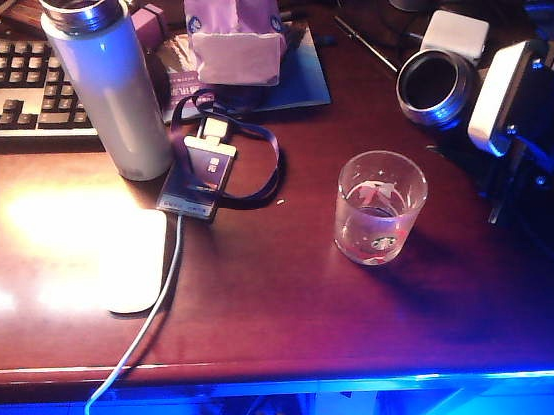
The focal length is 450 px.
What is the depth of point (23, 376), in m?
0.398
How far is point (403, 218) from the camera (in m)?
0.389
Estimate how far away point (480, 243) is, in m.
0.480
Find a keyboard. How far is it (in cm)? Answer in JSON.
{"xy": [32, 99], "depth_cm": 52.3}
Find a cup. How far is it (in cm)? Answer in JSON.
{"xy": [382, 187], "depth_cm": 43.9}
